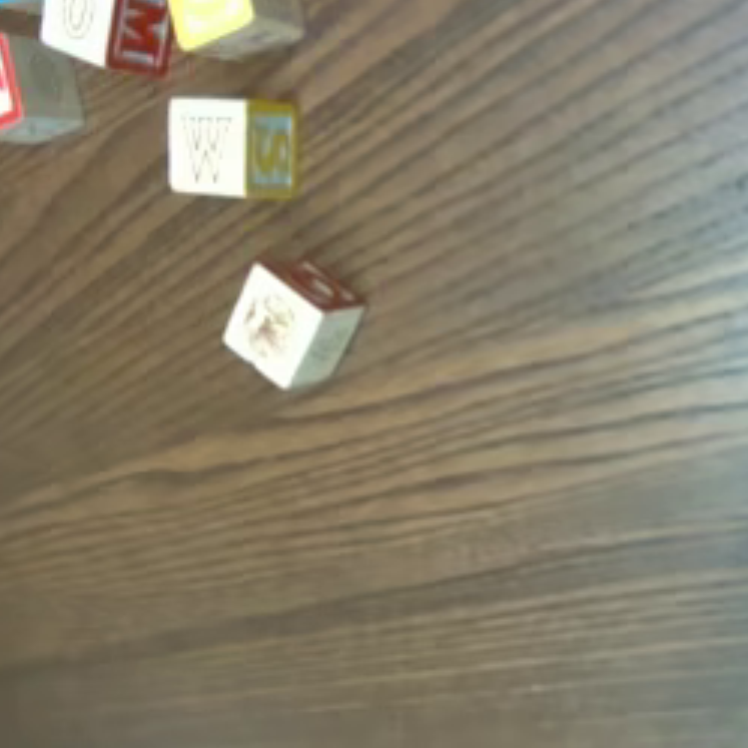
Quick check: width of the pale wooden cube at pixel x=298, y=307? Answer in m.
0.038
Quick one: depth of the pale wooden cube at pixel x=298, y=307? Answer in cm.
30.7
